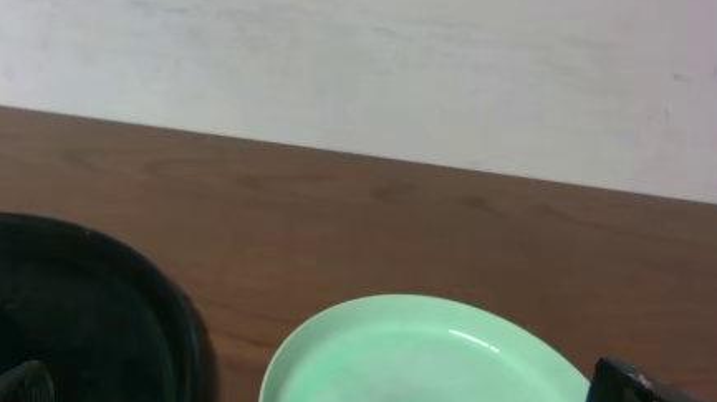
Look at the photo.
### Range to the point at (70, 387)?
A. 170 mm B. 284 mm C. 796 mm D. 476 mm
B. 284 mm

### which one closer to camera, the point at (108, 371) or the point at (611, 401)?
A. the point at (611, 401) B. the point at (108, 371)
A. the point at (611, 401)

### Looking at this photo, what's the depth of the point at (494, 124)?
A. 597 mm B. 879 mm C. 1294 mm
A. 597 mm

### Taking depth into account, what's the distance between the point at (118, 162) and the point at (80, 305)?
A. 232 mm B. 162 mm C. 113 mm D. 79 mm
A. 232 mm

### Estimate the distance between the camera and the point at (118, 162).
A. 252 mm B. 535 mm
B. 535 mm

